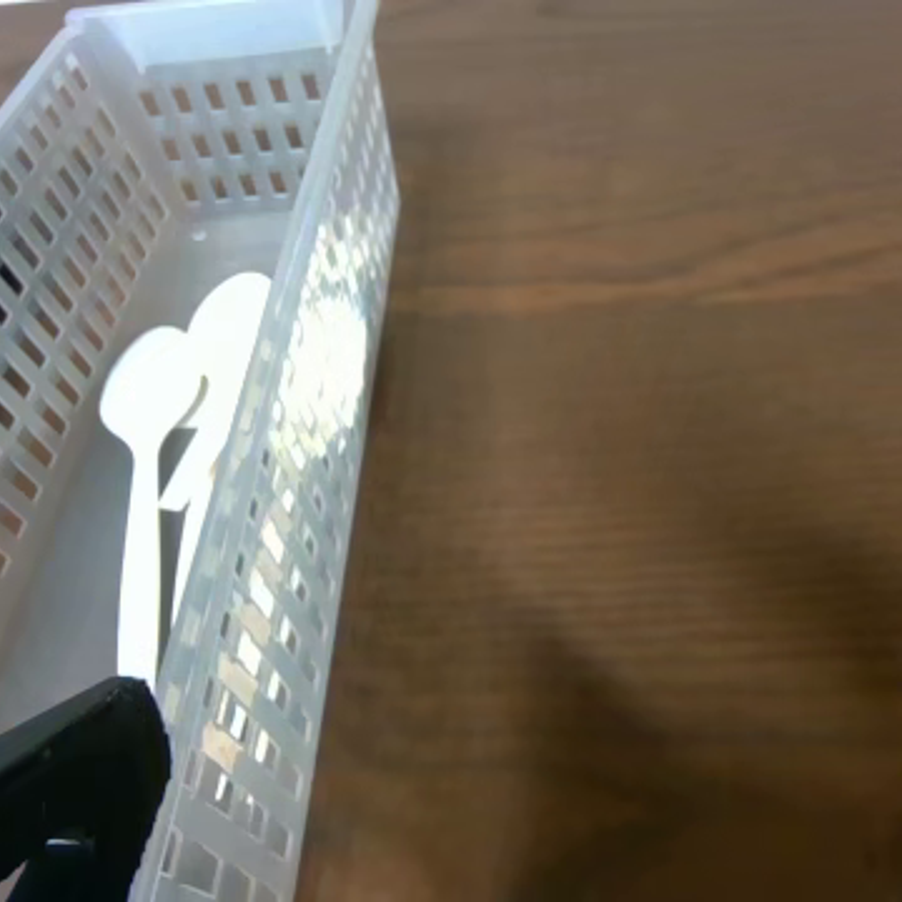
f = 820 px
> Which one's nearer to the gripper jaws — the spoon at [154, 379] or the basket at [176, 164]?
The spoon
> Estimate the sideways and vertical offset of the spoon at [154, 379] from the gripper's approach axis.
0.139 m left, 0.029 m down
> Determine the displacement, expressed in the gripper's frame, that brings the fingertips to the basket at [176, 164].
0.153 m left, 0.038 m up, 0.293 m forward
